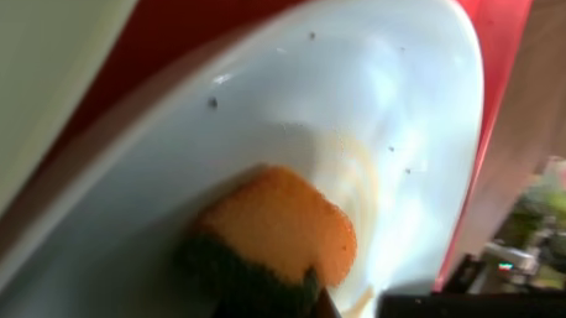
> i need the depth for point (313, 262)
77 mm
> Could you figure out which of point (281, 151) and point (399, 140) is farther away?
point (399, 140)
> From where the camera stands, is point (181, 177) or point (11, 120) closer?
point (11, 120)
> Is point (341, 57) nearer the camera than point (209, 111), or is it the reverse?
point (209, 111)
